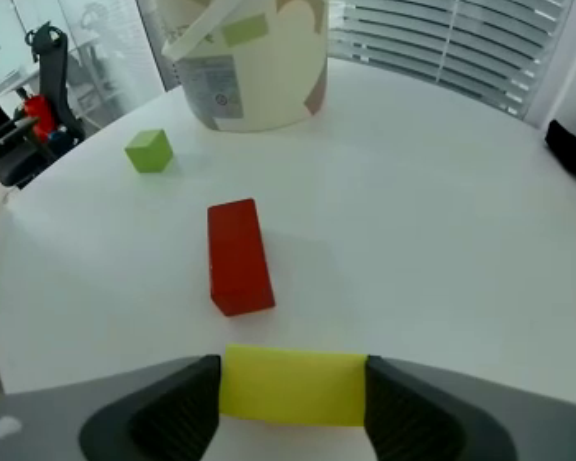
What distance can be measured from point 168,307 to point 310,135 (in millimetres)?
198

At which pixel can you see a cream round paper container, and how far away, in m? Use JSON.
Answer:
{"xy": [252, 61], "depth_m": 0.194}

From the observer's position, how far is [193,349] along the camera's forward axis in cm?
12.6

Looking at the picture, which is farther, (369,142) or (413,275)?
(369,142)

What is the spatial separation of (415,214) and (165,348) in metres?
0.189

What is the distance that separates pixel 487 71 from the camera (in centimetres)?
28.7

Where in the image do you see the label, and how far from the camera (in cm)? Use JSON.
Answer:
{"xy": [214, 89], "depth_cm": 21.7}

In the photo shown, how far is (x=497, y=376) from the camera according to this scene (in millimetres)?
101

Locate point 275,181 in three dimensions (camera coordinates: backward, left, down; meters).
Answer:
(-0.202, 0.010, -0.040)

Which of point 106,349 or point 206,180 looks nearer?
point 106,349

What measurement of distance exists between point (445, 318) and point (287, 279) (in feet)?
0.319

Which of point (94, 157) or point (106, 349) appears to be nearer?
point (106, 349)

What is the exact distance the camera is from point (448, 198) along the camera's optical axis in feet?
0.593

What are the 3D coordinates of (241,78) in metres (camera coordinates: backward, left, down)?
(-0.205, 0.043, -0.139)

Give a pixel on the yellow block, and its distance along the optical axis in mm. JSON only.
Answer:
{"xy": [293, 382], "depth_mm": 103}

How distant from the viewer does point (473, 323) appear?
0.121 meters

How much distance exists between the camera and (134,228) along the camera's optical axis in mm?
182

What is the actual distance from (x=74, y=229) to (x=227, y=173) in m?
0.150

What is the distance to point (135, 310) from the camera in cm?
14.1

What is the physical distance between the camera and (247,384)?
0.103 metres

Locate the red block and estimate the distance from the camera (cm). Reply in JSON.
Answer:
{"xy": [237, 254], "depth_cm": 12.9}
